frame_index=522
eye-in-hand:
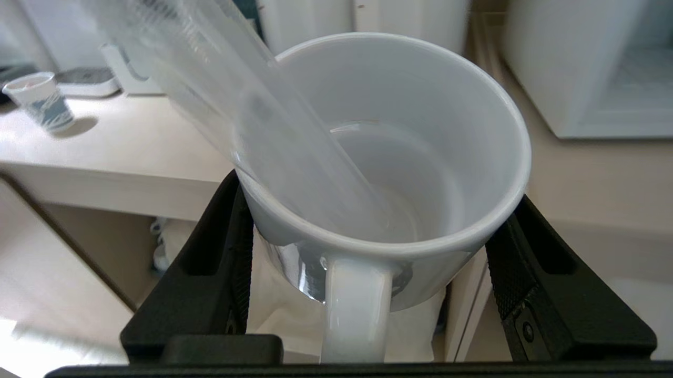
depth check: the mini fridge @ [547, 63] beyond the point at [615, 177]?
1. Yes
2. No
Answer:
1.
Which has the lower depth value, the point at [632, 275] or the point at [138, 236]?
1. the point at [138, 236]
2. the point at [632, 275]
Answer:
2.
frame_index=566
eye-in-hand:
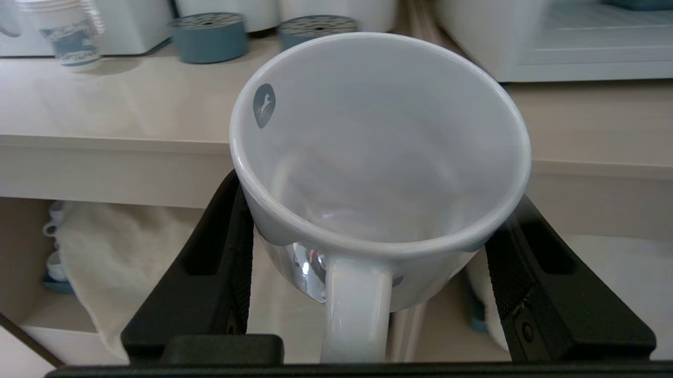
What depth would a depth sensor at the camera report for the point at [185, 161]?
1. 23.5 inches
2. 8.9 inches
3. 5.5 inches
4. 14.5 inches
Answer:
4.
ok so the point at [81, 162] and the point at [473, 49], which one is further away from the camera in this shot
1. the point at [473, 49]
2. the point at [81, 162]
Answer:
1.
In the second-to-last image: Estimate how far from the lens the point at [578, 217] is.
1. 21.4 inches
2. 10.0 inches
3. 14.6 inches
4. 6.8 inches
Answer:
3.
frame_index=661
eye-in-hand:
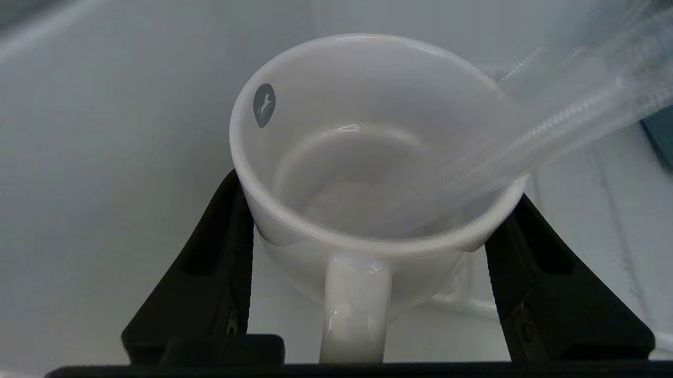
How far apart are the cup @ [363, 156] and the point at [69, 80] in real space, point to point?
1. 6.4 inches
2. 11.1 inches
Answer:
2.
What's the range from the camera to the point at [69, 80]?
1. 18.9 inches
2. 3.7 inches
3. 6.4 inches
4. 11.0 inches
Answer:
4.
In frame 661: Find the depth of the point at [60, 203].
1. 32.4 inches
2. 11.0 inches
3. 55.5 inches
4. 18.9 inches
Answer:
2.
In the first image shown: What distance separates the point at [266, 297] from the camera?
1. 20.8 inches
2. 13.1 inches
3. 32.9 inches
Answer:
3.
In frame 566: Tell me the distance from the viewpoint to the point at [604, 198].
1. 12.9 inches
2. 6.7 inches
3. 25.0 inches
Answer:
1.
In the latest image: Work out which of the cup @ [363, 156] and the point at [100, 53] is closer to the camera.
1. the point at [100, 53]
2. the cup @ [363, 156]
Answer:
2.
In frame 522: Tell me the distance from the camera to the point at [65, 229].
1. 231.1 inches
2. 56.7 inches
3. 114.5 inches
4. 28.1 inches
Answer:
4.
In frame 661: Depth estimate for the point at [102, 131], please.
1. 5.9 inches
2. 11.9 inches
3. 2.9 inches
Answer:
2.
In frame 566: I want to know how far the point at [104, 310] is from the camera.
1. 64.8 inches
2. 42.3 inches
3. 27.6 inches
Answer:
3.
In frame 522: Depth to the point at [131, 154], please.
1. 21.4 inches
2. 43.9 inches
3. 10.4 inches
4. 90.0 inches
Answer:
1.
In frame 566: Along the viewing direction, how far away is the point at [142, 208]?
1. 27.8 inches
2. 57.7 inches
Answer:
1.
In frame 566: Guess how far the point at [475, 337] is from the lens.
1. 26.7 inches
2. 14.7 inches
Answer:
1.
